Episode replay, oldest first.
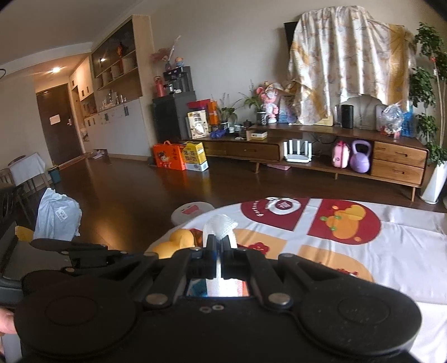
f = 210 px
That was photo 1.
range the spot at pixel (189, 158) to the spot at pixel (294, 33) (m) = 1.73
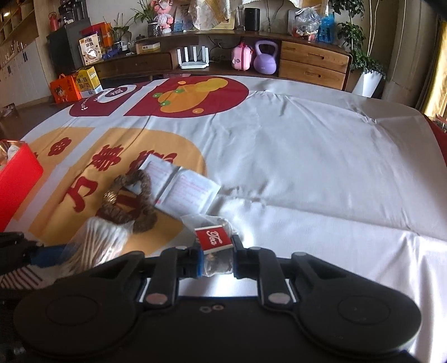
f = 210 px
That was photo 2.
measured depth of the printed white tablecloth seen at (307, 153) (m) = 0.26
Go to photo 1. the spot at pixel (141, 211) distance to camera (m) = 1.78
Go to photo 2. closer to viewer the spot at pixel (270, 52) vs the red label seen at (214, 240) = red label seen at (214, 240)
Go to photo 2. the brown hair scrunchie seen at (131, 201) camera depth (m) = 0.21
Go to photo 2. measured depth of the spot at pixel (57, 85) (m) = 1.58
